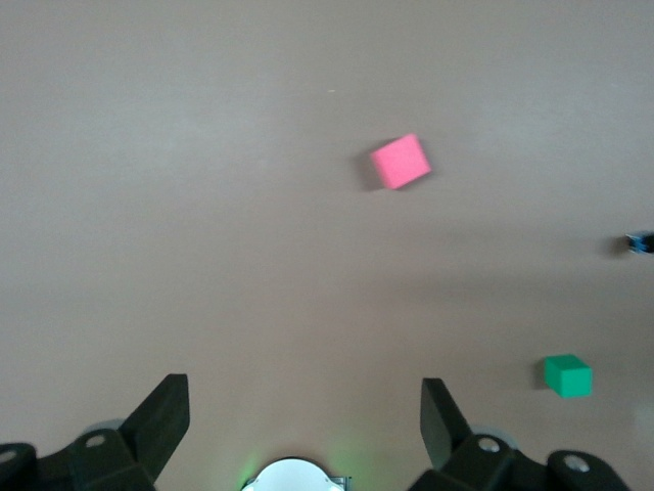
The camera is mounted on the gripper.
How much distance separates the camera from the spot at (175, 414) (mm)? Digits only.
139

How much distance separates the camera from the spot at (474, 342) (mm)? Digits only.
682

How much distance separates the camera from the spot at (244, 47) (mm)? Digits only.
588

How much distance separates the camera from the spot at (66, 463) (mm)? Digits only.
100

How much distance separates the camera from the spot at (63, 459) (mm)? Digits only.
103

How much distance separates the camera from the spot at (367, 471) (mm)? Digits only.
729

